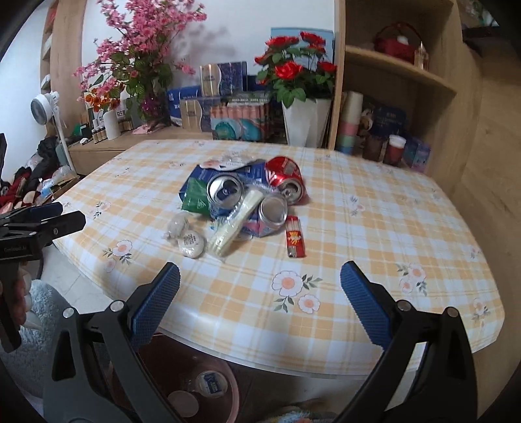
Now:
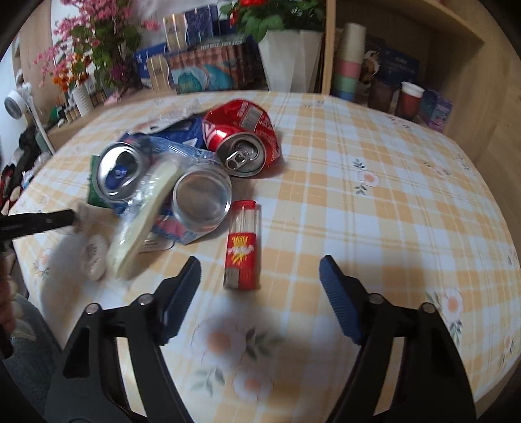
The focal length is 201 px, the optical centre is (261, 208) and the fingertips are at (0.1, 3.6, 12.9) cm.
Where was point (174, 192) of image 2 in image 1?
[261, 206]
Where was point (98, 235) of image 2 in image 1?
[192, 230]
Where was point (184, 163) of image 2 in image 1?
[264, 192]
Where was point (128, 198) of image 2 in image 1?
[231, 207]
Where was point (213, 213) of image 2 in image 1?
[280, 219]
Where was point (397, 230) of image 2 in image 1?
[376, 233]
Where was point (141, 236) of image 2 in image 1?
[237, 230]
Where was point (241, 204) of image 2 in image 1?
[290, 217]
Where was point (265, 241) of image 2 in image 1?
[304, 236]
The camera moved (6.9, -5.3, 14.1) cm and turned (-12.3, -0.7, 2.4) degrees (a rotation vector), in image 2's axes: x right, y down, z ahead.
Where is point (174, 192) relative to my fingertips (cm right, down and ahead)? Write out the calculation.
In image 1: (261, 206)
Lens distortion: too large to triangulate
Depth by eye ≈ 14.4 cm
Right of the camera ≈ -6.6 cm
Down from the camera ≈ -1.3 cm
From the fingertips = (right, down, depth) - fingertips = (-6.6, -1.3, 14.4) - (0.1, 3.6, 12.9) = (-6.7, -4.9, 1.5) cm
Is that point where the fingertips would close? no
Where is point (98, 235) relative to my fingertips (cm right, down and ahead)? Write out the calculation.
In image 1: (192, 230)
Lens distortion: too large to triangulate
Depth by eye ≈ 15.6 cm
Right of the camera ≈ -16.9 cm
Down from the camera ≈ 2.8 cm
From the fingertips = (right, down, depth) - fingertips = (-16.9, 2.8, 15.6) - (0.1, 3.6, 12.9) = (-17.0, -0.8, 2.7) cm
Is that point where the fingertips would close? no
